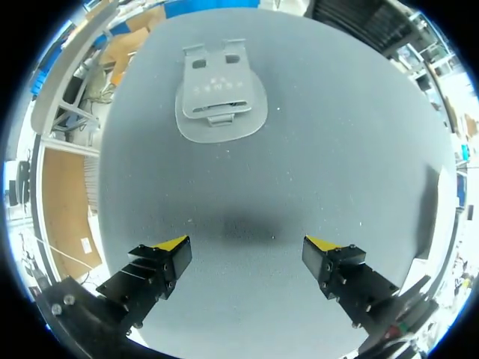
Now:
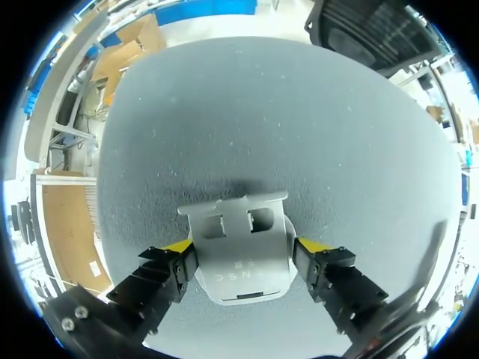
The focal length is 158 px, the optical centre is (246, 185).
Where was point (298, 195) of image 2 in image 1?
[272, 68]
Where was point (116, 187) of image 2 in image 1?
[139, 75]
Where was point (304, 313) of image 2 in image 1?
[297, 186]
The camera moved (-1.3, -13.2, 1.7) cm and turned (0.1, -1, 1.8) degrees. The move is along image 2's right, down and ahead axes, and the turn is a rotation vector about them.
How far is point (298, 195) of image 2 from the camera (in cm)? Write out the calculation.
Match in image 1: (272, 68)
Lens distortion: too large to triangulate
Estimated depth: about 11.5 cm
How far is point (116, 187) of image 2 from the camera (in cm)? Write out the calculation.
Match in image 1: (139, 75)
Lens distortion: too large to triangulate
Estimated depth: about 10.9 cm
